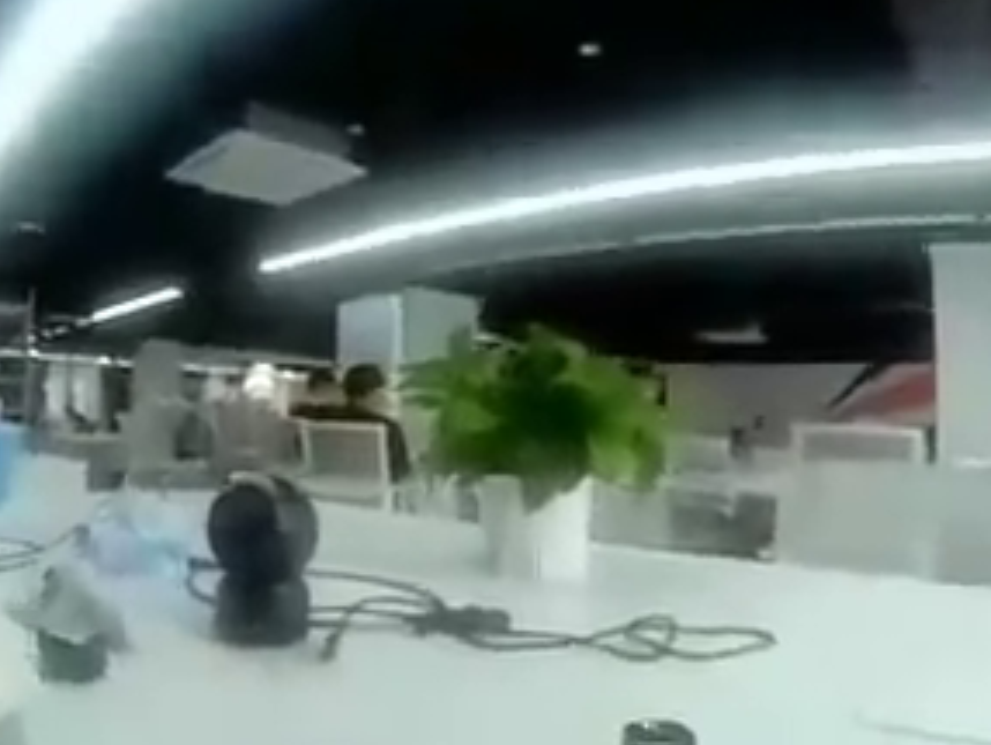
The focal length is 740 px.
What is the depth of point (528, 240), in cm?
447.2
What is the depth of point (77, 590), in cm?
52.8
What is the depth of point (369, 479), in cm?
333.0
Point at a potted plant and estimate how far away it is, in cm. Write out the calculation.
Pixel: (535, 417)
Endpoints: (472, 484), (647, 378)
Size in pixels = sqrt((647 - 472)**2 + (484 - 378)**2) = 205 px
Real size ~ 24.8 cm
Distance = focal length * real size / size in pixels = 740 * 24.8 / 205 = 89.5 cm
